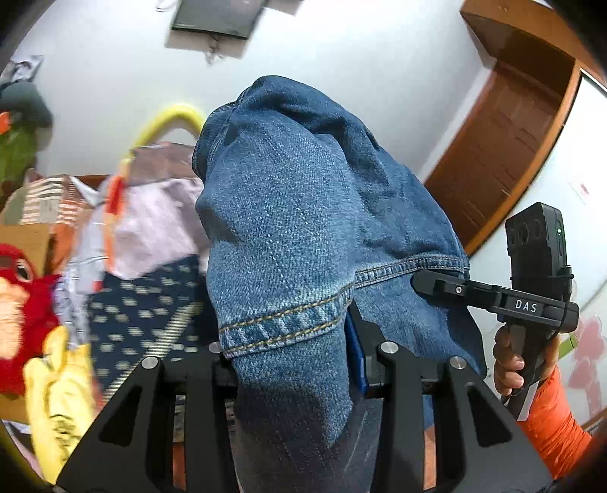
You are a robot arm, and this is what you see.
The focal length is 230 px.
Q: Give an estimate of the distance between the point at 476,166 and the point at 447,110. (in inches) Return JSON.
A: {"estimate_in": 21.7}
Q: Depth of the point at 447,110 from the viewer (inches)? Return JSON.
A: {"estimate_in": 58.7}
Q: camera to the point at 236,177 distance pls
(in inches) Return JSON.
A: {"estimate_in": 3.9}
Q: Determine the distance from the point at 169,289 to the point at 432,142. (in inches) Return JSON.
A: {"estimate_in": 88.2}
